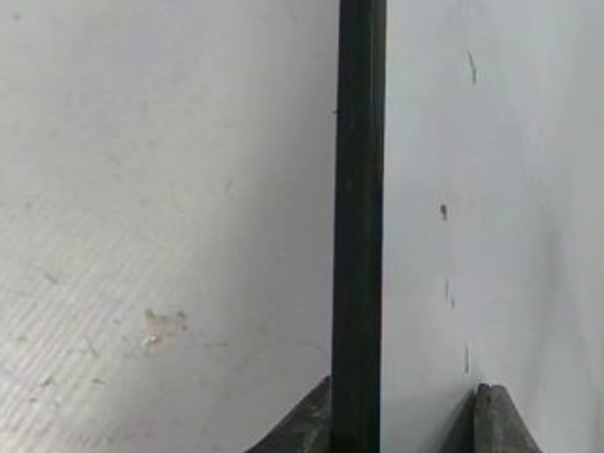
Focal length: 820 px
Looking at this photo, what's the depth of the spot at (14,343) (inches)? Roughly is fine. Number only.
12
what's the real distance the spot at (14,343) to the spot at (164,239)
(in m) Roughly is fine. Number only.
0.06
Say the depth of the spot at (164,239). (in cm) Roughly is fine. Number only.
32
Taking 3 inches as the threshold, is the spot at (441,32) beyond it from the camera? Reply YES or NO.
YES
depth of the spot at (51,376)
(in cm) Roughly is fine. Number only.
31
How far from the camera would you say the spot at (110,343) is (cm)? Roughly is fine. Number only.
31
